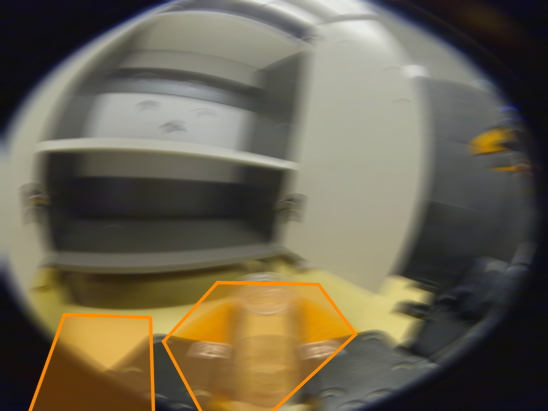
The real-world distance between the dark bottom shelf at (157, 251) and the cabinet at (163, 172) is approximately 11.0 in.
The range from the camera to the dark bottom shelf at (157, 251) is 10.3 in.
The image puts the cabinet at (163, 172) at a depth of 16.9 in.
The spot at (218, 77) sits 17.4 in from the camera.
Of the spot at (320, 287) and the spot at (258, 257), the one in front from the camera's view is the spot at (258, 257).
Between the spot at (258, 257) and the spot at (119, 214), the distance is 16.1 in.
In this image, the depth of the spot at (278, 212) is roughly 15.8 in.
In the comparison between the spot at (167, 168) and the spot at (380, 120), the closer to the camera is the spot at (380, 120).
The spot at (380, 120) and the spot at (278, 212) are 11.6 in apart.
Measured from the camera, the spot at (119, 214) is 14.6 in away.
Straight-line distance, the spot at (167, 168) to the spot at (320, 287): 21.7 in.
